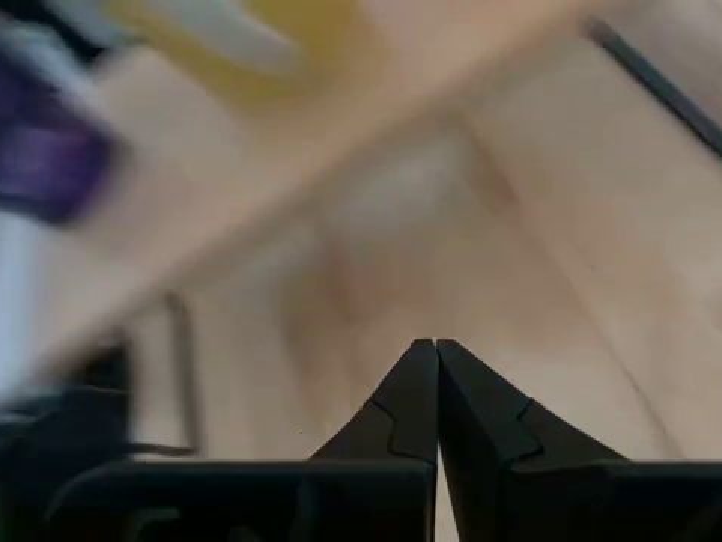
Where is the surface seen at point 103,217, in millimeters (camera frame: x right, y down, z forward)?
(-123, -26, 244)

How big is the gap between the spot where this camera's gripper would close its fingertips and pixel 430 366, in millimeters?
21

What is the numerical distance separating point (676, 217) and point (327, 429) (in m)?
0.234

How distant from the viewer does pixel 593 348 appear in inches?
9.68

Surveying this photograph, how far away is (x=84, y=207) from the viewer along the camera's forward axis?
0.830 ft

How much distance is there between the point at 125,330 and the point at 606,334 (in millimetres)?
230

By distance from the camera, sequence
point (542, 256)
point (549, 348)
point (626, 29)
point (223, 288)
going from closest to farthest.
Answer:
point (549, 348)
point (542, 256)
point (626, 29)
point (223, 288)

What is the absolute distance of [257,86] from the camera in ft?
0.700

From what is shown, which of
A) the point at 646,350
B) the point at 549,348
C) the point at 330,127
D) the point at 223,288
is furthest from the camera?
the point at 223,288

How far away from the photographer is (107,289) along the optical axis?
21.9 centimetres

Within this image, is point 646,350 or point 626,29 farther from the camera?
point 626,29

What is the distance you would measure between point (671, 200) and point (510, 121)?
11.9 cm

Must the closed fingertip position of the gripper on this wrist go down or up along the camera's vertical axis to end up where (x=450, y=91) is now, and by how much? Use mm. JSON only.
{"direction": "up", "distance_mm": 81}

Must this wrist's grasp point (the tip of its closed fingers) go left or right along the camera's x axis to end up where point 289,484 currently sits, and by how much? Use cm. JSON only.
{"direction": "left", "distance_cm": 2.3}

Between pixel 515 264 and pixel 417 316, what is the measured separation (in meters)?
0.068

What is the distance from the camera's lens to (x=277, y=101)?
8.25 inches

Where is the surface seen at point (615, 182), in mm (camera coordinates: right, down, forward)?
(149, -51, 275)

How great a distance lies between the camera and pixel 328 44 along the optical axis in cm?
20.5

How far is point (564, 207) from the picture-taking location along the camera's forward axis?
28.5 centimetres

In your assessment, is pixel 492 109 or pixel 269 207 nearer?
pixel 269 207

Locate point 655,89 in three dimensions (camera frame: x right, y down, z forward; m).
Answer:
(0.178, -0.110, 0.284)

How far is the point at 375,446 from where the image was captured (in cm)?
6.1

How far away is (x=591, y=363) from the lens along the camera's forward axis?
243 mm

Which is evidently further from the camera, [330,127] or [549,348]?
[549,348]

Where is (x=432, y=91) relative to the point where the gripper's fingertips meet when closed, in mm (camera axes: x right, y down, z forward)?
(7, -81, 60)

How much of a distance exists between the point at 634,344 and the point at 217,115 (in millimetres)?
230

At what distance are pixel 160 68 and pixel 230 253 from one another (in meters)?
0.143
